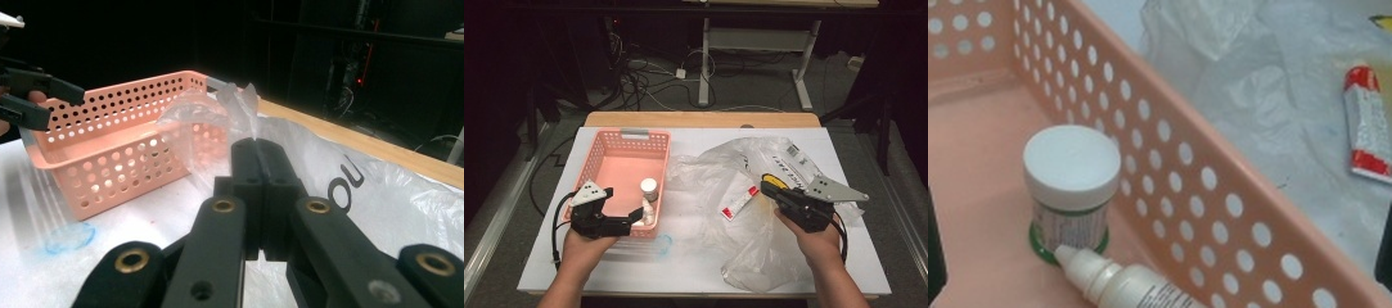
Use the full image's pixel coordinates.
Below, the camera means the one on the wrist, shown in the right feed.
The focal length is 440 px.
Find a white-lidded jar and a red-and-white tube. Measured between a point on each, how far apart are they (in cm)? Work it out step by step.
White-lidded jar: pixel (1070, 178), depth ≈ 17.4 cm
Red-and-white tube: pixel (1368, 122), depth ≈ 30.7 cm
Difference in the image plane ≈ 19.7 cm
Depth difference = 30.7 - 17.4 = 13.3 cm
Straight-line distance = √(difference in the image plane² + depth difference²) = √(19.7² + 13.3²) = 23.8 cm
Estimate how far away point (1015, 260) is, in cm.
20.9
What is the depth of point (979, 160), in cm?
24.6
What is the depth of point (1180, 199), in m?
0.186
